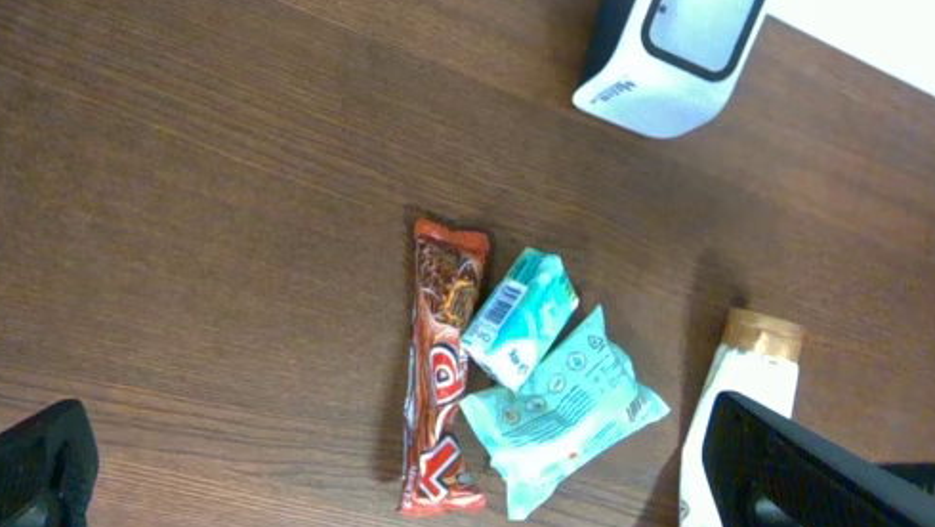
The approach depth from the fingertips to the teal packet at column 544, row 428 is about 0.207 metres.
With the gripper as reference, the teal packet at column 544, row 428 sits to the right.
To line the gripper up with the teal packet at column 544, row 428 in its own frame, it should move 0.084 metres right and 0.209 metres down.
